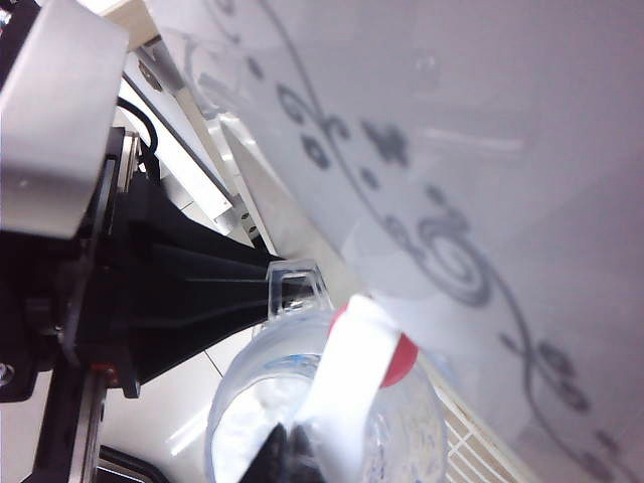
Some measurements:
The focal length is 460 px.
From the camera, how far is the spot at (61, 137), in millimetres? around 98mm
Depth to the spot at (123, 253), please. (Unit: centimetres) around 17.1cm
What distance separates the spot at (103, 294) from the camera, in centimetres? around 15.0cm
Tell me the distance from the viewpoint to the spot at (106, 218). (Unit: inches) around 6.6in
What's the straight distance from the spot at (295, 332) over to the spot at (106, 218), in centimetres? around 8.1cm
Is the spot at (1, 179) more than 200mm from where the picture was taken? no
